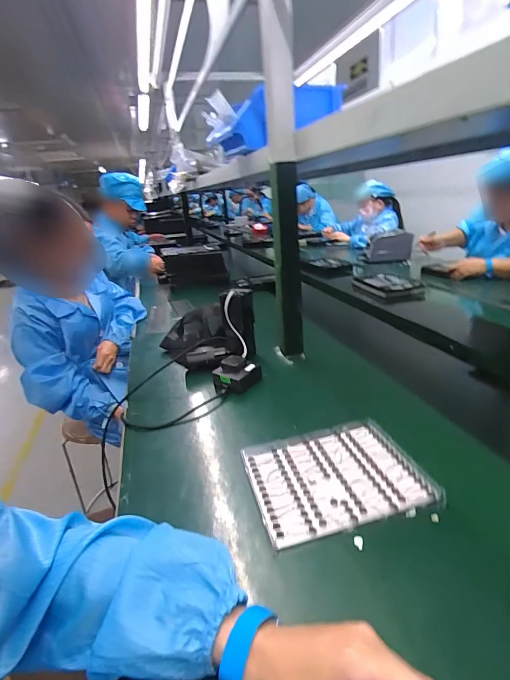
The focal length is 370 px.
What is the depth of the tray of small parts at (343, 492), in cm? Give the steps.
Opposite edges: (262, 521), (443, 489)
True size ~ 24.3 cm
Size in pixels = sqrt((443 - 262)**2 + (521 - 489)**2) = 184 px
Distance from the camera = focal length * true size / size in pixels = 370 * 24.3 / 184 = 48.9 cm
